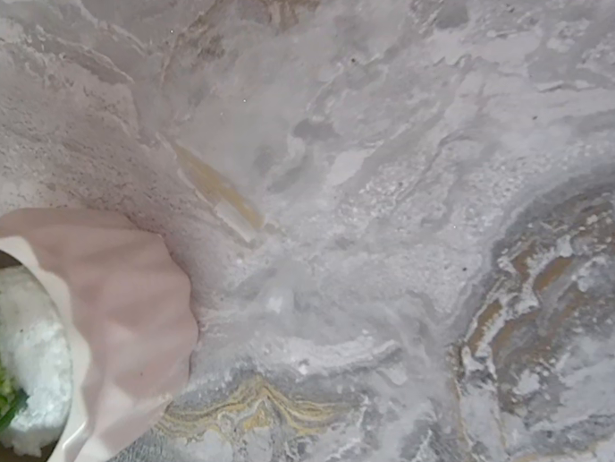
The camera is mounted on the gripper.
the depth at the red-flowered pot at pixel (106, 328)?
Maybe 176 millimeters.
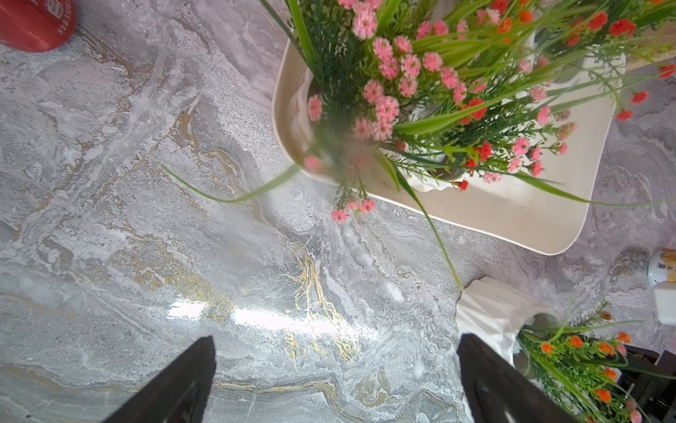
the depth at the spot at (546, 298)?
Maybe 399 millimeters.
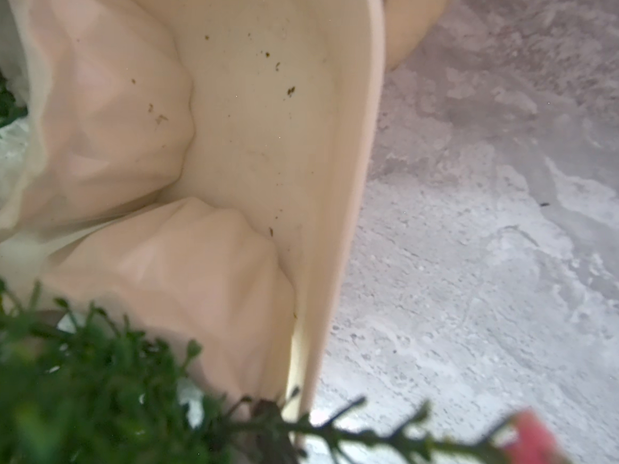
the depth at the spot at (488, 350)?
Maybe 164 millimeters.
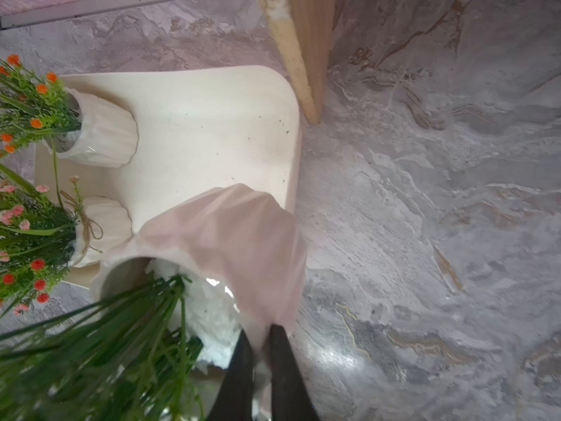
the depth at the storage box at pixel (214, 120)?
Maybe 312 millimeters.
